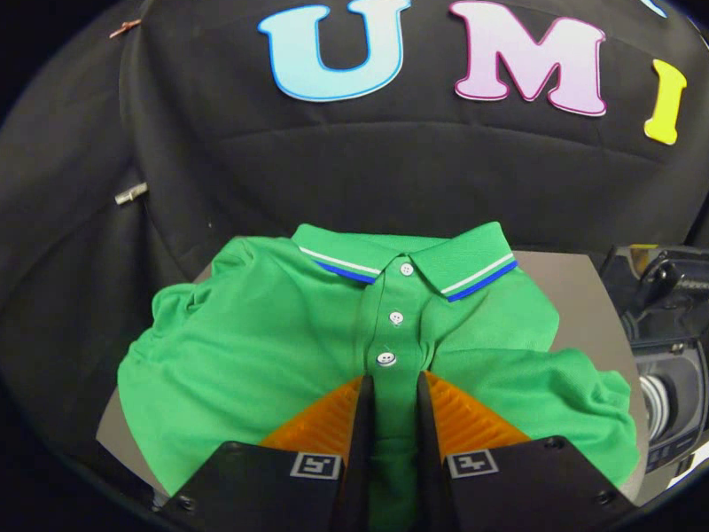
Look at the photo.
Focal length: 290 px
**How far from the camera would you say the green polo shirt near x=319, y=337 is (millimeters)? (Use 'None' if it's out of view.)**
About 165 millimetres.

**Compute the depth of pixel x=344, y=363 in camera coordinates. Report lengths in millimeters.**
About 151 millimetres.

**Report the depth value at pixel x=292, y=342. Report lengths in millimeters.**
About 157 millimetres.

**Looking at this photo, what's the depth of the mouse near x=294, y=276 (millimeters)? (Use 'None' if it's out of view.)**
None

